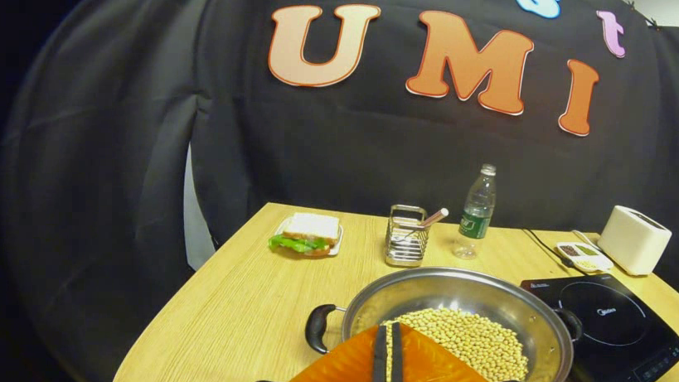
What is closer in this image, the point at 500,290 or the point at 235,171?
the point at 500,290

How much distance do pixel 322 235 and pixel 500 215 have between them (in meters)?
0.612

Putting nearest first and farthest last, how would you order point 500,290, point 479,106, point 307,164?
point 500,290 < point 479,106 < point 307,164

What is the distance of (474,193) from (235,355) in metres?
0.534

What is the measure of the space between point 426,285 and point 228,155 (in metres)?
0.739

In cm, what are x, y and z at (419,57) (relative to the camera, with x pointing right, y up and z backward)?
(20.5, 42.6, -62.8)

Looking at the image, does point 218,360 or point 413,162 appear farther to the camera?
point 413,162

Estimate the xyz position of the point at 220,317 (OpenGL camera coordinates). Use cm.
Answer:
(-17.9, -19.7, -31.0)

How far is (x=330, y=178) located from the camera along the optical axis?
806mm

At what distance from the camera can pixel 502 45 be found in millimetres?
562

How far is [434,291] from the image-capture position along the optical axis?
335 millimetres

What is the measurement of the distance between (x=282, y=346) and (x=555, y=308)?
396 mm

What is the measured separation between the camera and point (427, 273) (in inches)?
13.20

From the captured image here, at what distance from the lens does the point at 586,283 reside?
297 millimetres

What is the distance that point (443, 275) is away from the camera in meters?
0.334

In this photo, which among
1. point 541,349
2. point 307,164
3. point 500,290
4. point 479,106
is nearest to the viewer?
point 541,349

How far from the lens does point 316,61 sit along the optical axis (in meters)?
0.680

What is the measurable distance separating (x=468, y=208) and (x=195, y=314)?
54.7 centimetres

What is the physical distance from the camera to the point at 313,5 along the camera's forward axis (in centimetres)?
60.9

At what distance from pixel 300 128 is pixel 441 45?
491 millimetres

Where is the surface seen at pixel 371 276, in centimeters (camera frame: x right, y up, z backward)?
(5.3, -17.4, -45.3)

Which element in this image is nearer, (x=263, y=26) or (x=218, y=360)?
(x=218, y=360)

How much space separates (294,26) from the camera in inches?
25.43
